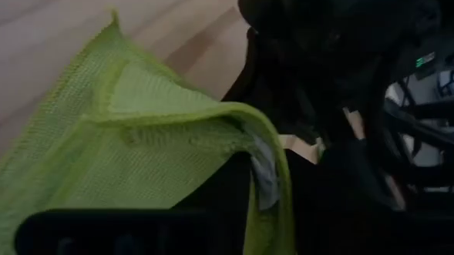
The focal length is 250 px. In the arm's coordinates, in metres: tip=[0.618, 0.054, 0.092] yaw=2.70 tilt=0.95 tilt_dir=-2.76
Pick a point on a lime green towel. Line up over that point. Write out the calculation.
Lime green towel: pixel (127, 140)
Going straight down, the gripper lands at: (176, 173)
Gap right in the picture ~ -0.038 m
Gap up in the picture ~ 0.015 m
Picture right, in the arm's axes = (cos(yaw), sin(yaw)) = (cos(2.70), sin(2.70)) = (-0.904, 0.427)
Picture up, in the arm's axes = (-sin(yaw), cos(yaw)) = (-0.427, -0.904)
Move = gap right * picture right + gap up * picture up = -0.038 * (-0.904, 0.427) + 0.015 * (-0.427, -0.904) = (0.028, -0.030) m
New position = tip + move = (0.618, 0.054) + (0.028, -0.030) = (0.646, 0.024) m
Length of the move = sqrt(0.028**2 + (-0.030)**2) = 0.041 m
Lined up already (within 0.02 m)? 0.041 >= 0.02, so no
